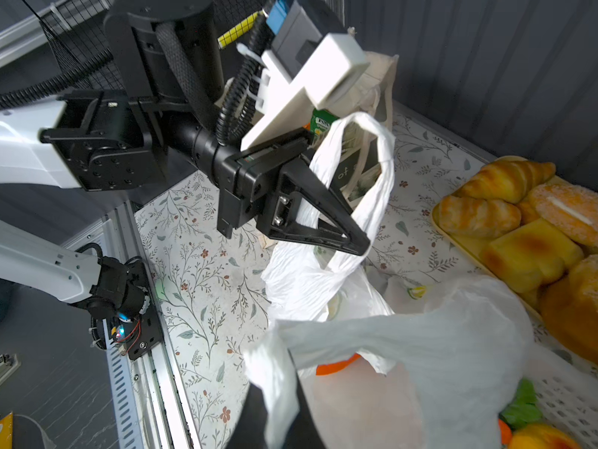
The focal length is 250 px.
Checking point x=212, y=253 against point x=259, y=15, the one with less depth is point x=259, y=15.
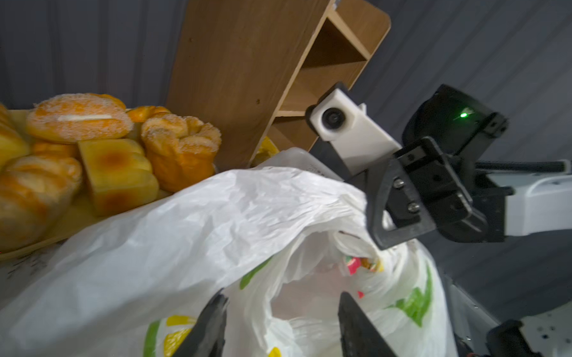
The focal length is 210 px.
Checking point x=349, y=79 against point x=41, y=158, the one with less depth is point x=41, y=158.
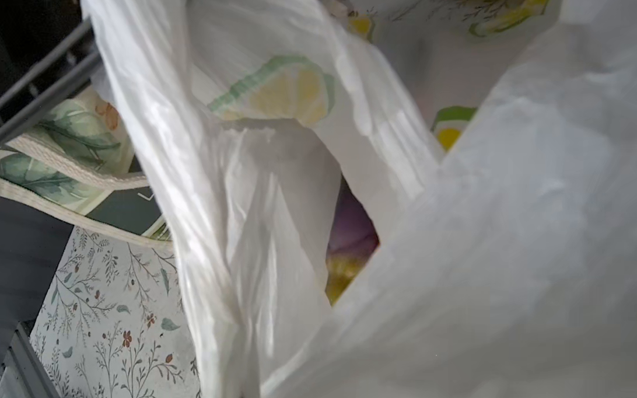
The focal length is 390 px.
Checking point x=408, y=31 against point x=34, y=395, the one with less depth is point x=408, y=31.
